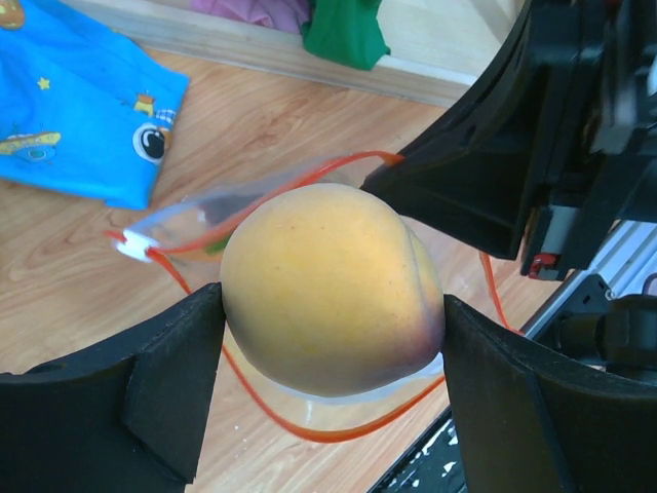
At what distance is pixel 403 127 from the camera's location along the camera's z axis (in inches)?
19.63

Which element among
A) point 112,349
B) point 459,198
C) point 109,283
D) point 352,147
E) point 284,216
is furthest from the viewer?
point 352,147

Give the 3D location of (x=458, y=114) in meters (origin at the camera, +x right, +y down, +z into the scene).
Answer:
(0.048, -0.053, 0.156)

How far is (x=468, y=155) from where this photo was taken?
0.485ft

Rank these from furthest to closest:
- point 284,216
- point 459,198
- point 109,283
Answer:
point 109,283
point 459,198
point 284,216

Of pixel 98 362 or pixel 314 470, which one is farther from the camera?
pixel 314 470

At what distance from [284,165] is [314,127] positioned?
0.199ft

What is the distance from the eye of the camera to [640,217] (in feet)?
0.434

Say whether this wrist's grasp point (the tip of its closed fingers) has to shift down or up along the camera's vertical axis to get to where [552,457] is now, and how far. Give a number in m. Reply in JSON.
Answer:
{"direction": "down", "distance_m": 0.019}

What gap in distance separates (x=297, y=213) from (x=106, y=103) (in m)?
0.350

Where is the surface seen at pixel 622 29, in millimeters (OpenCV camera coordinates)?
(73, -56, 101)

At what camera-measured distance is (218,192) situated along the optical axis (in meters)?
0.416

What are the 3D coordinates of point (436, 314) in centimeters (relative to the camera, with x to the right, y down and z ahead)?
(3.3, 2.1, 12.9)

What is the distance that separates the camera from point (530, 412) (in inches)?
3.12

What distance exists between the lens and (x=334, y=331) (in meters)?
0.120

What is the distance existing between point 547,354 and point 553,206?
6.1cm

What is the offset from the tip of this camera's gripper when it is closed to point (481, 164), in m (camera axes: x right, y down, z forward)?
(0.057, -0.051, 0.003)

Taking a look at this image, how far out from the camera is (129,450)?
80mm

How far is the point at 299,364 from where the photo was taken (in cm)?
12.5

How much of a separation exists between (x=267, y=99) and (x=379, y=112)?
137mm

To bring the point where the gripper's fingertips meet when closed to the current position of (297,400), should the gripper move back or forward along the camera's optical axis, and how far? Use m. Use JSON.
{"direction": "forward", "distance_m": 0.255}

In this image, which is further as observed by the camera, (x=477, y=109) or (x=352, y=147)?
(x=352, y=147)

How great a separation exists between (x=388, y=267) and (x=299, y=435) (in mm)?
331

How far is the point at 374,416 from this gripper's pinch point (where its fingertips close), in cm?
32.0

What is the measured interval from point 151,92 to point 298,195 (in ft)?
1.155

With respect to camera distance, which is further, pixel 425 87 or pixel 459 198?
pixel 425 87

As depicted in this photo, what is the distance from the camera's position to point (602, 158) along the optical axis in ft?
0.359
